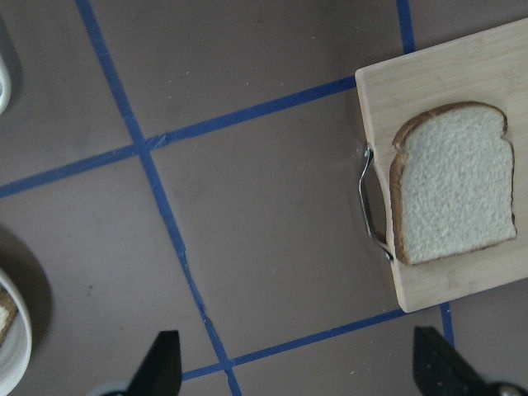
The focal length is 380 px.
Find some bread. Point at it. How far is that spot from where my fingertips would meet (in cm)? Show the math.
Where the fingertips would meet: at (294, 339), depth ~ 16.0 cm
Bread: at (451, 167), depth ~ 32.4 cm
Forward = object depth - fingertip depth = 32.4 - 16.0 = 16.4 cm
Right of the fingertips ~ 14.5 cm
Down from the fingertips ~ -8.4 cm
Straight-line distance = sqrt(forward**2 + right**2 + down**2) = sqrt(16.4**2 + 14.5**2 + (-8.4)**2) = 23.4 cm
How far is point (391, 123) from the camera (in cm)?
31.9
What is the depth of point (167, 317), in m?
0.376
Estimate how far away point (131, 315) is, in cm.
37.2
